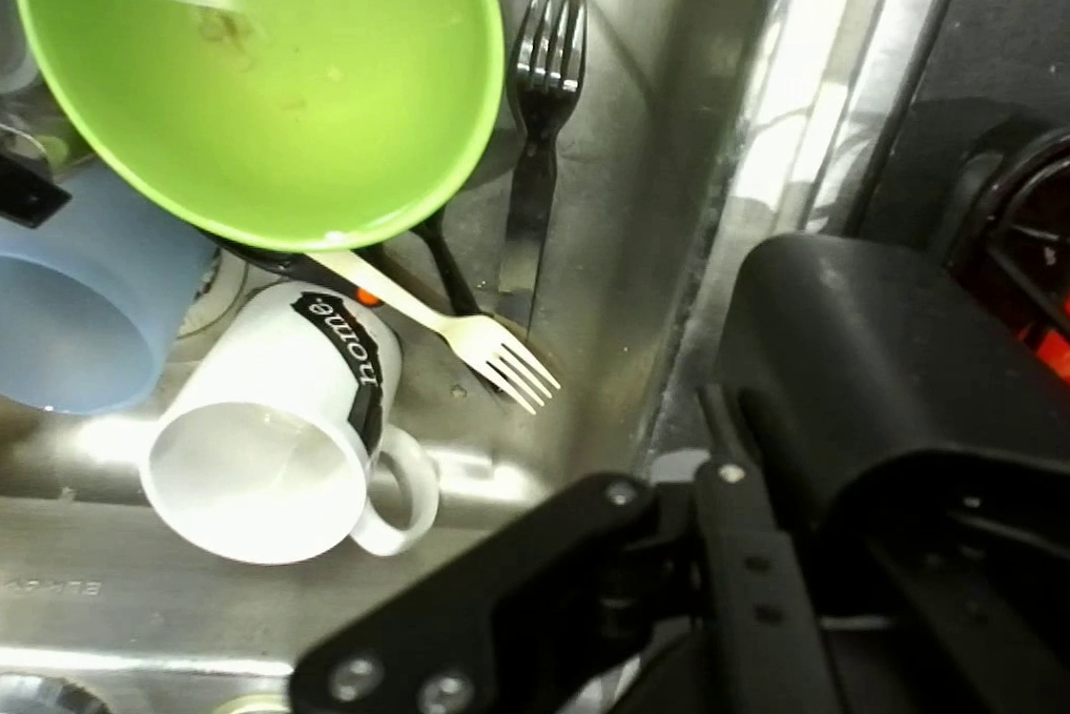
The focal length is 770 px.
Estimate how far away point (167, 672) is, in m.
0.33
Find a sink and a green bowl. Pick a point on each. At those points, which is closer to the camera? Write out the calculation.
Sink: pixel (613, 303), depth ≈ 35.5 cm
Green bowl: pixel (276, 103), depth ≈ 29.8 cm
Comparison: 29.8 < 35.5
Closer: green bowl
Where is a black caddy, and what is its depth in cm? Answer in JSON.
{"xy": [896, 376], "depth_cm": 11.8}
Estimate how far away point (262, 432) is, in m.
0.32
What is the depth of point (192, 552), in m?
0.37
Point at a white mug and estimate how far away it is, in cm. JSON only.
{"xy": [271, 428], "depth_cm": 31.5}
